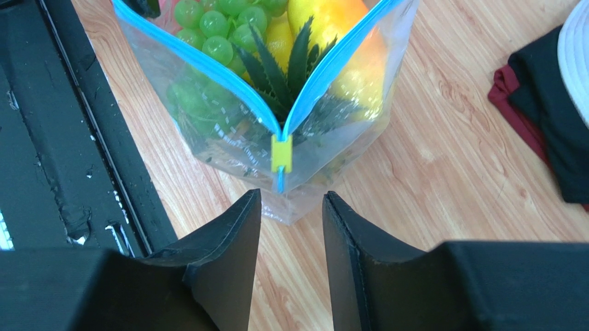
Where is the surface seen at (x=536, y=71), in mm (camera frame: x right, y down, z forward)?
(266, -101, 318)

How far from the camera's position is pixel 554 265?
0.106 feet

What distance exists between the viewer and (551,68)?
0.32 meters

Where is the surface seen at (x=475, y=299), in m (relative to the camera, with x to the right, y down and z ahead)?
(0.019, 0.014, 0.030)

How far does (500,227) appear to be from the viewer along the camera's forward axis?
13.03 inches

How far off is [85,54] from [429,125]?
17.16 inches

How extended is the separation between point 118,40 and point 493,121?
1.543 feet

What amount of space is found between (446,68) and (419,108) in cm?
6.5

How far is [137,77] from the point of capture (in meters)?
0.36

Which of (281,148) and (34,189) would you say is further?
(34,189)

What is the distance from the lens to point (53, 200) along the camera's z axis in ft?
1.06

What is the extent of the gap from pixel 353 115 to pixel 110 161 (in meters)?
0.32

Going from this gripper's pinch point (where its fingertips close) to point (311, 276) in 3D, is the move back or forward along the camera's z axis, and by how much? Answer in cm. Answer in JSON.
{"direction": "forward", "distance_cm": 16.9}

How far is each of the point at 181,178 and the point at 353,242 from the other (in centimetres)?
29.0

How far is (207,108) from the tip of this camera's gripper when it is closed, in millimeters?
60

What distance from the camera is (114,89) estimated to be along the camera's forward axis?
0.35 meters

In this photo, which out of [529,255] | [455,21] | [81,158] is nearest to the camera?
[529,255]

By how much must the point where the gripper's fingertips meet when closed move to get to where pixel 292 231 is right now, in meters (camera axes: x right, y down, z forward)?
(0.003, 0.057, 0.178)

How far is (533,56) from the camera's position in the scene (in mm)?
323

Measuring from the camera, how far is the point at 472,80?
36.3 centimetres

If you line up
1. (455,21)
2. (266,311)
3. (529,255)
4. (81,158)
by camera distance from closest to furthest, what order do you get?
(529,255) → (266,311) → (81,158) → (455,21)

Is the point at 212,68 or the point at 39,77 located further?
the point at 39,77

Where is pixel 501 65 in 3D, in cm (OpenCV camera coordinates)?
(26.3, -12.5, 36.7)

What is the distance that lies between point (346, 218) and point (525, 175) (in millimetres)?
346

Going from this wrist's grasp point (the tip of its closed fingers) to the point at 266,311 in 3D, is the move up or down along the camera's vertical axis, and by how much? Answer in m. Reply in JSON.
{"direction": "down", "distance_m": 0.139}

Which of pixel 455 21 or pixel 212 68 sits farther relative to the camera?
pixel 455 21

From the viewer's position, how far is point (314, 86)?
0.12 meters
